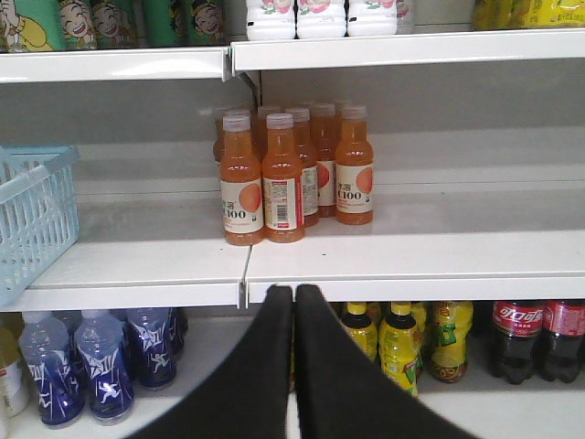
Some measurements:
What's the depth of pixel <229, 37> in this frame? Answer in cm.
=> 79.0
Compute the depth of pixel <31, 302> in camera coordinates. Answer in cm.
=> 60.6
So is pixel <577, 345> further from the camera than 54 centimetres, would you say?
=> Yes
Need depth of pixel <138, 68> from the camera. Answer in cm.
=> 50.5
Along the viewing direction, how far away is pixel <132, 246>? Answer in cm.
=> 72.2
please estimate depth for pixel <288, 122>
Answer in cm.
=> 66.5
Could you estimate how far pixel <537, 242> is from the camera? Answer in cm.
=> 67.7
